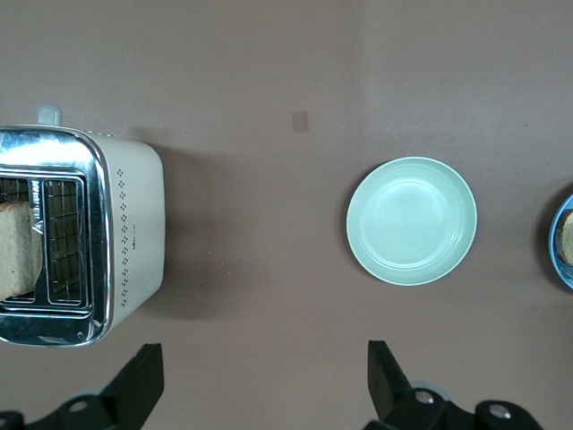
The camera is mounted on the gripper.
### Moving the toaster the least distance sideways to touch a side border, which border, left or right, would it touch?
left

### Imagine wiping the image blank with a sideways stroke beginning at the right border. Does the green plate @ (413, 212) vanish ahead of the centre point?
yes

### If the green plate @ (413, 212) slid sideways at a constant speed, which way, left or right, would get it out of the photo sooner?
right

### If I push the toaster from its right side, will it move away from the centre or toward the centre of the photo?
away from the centre

